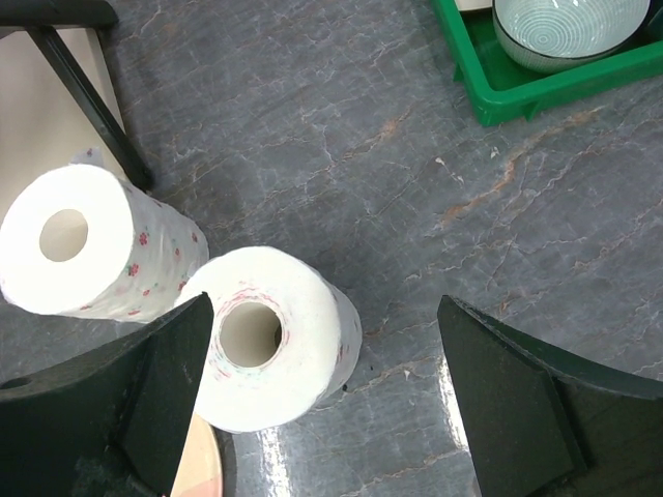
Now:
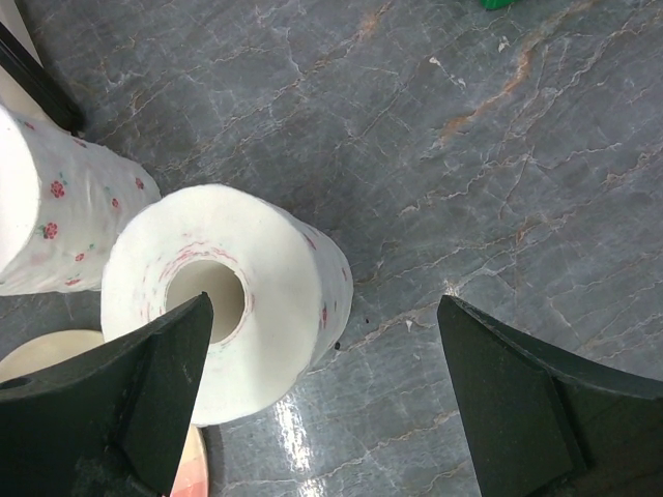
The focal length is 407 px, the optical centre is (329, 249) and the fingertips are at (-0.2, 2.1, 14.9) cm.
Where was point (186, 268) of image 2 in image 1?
[239, 307]
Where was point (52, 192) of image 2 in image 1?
[140, 240]
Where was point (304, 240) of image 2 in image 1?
[330, 293]
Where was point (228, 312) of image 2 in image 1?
[268, 343]
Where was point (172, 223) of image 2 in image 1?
[232, 272]
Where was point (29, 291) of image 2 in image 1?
[102, 316]
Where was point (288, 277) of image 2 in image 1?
[316, 320]
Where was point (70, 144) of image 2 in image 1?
[152, 204]
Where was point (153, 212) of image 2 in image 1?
[218, 263]
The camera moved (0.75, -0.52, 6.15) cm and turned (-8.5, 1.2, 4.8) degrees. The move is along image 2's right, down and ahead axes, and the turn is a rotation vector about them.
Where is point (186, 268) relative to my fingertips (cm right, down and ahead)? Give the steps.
Same point in image 1: (239, 307)
Lens distortion: small
Corrected for the turn = (239, 307) rotated by (8.5, -1.2, -4.8) degrees = (234, 254)
Shift in x = 234 - 186 = 48 px
Pixels from centre = 234 - 329 = -95 px
Depth = (focal length · move right - pixels from centre · move ahead) / shift = (407 · 0.75 - (-95) · 6.15) / 48 = (305.25 - (-584.25)) / 48 = 889.5 / 48 = 18.5 cm
Right of the camera = (x - centre x) · depth / focal length = (186 - 329) · 18.5 / 407 = -6.5 cm
Down from the camera = (y - centre y) · depth / focal length = (268 - 249) · 18.5 / 407 = 0.9 cm
From the fingertips = (right, down, depth) - fingertips = (-6.5, 0.9, 18.5) - (-0.2, 2.1, 14.9) = (-6.3, -1.2, 3.6) cm
Between the fingers? no
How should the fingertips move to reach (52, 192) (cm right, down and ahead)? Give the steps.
Same point in image 1: (140, 240)
Lens distortion: small
Corrected for the turn = (140, 240) rotated by (8.5, -1.2, -4.8) degrees = (125, 195)
Shift in x = 125 - 52 = 73 px
Pixels from centre = 125 - 329 = -204 px
Depth = (focal length · move right - pixels from centre · move ahead) / shift = (407 · 0.75 - (-204) · 6.15) / 73 = (305.25 - (-1254.6)) / 73 = 1559.85 / 73 = 21.4 cm
Right of the camera ≈ -14.8 cm
Down from the camera ≈ -3.1 cm
From the fingertips = (right, down, depth) - fingertips = (-14.8, -3.1, 21.4) - (-0.2, 2.1, 14.9) = (-14.6, -5.2, 6.5) cm
Between the fingers? no
